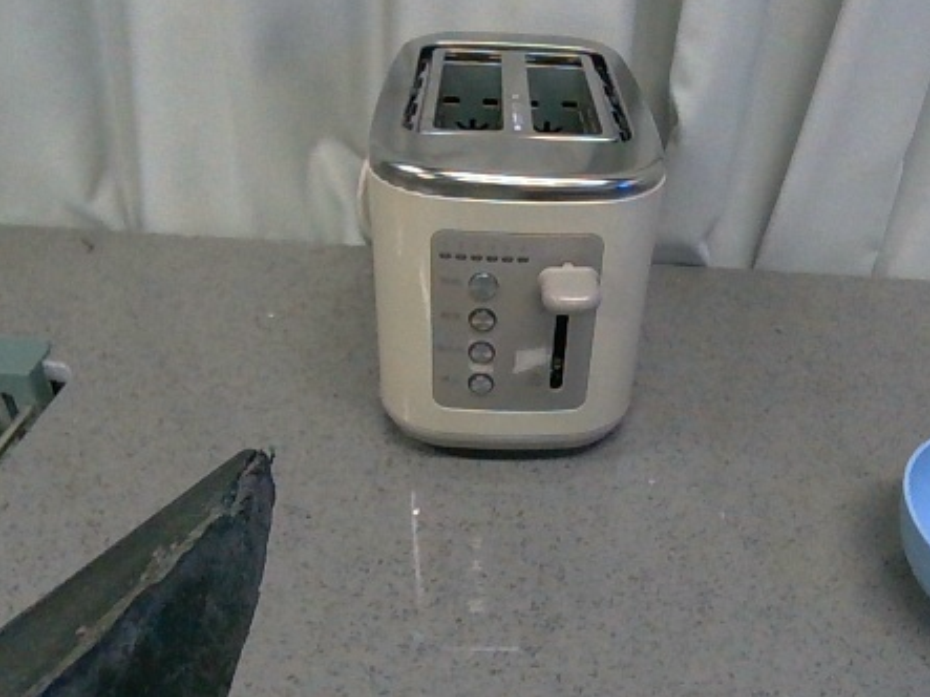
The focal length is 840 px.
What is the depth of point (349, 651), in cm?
38.2
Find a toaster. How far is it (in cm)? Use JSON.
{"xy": [515, 173], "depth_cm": 39.3}
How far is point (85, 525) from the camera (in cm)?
43.7
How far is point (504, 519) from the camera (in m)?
0.456
